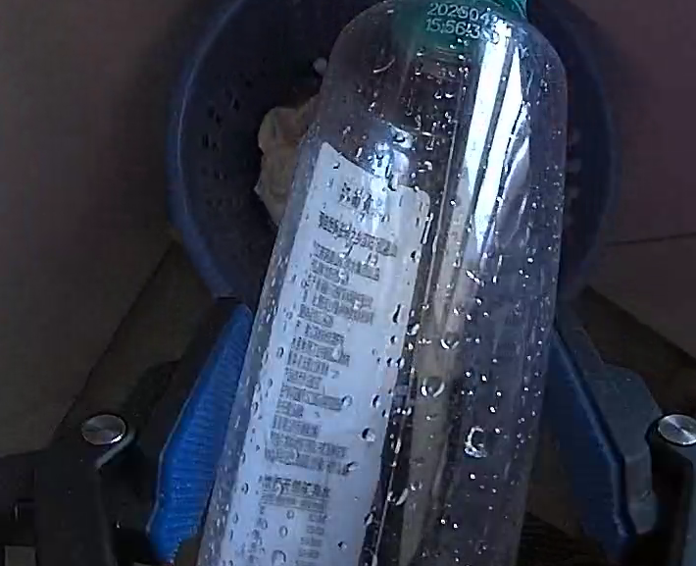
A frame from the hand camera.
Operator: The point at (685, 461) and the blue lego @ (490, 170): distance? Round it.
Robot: Blue lego not visible.
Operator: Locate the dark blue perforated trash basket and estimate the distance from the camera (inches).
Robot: (228, 87), 14 in
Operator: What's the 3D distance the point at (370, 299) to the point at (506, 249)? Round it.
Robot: 1 in.
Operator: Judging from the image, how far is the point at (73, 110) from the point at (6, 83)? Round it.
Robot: 3 in.
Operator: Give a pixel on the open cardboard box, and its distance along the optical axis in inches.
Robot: Open cardboard box not visible.
